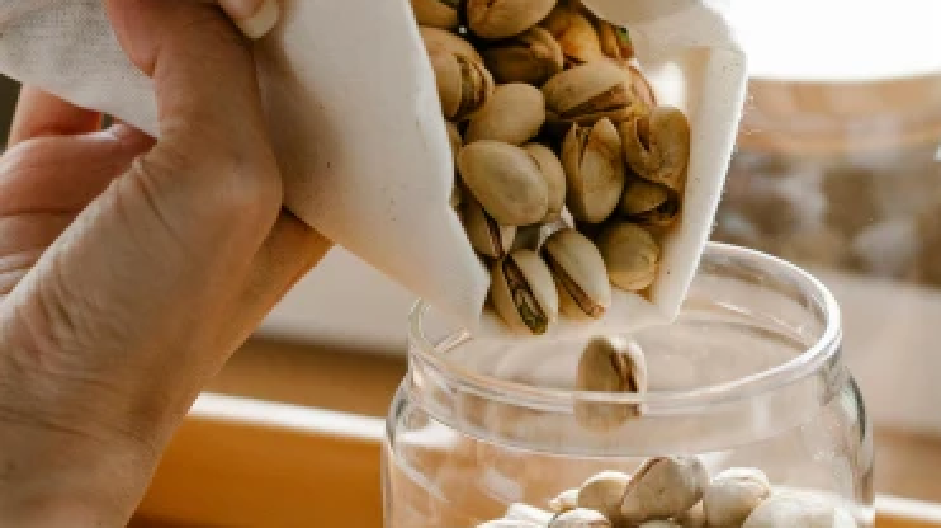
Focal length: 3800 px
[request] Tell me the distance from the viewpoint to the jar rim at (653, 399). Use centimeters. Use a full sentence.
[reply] Looking through the camera, the jar rim at (653, 399) is about 68.2 cm away.
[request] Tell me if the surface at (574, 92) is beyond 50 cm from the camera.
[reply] Yes.
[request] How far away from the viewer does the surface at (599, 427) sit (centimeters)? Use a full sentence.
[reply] In camera coordinates, the surface at (599, 427) has a depth of 68.4 cm.
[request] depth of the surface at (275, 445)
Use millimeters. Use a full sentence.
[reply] The surface at (275, 445) appears at a camera distance of 835 mm.
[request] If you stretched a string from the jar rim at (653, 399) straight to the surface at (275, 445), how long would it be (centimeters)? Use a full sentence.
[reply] distance from the jar rim at (653, 399) to the surface at (275, 445) is roughly 17.5 cm
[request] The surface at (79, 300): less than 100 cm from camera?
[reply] Yes.
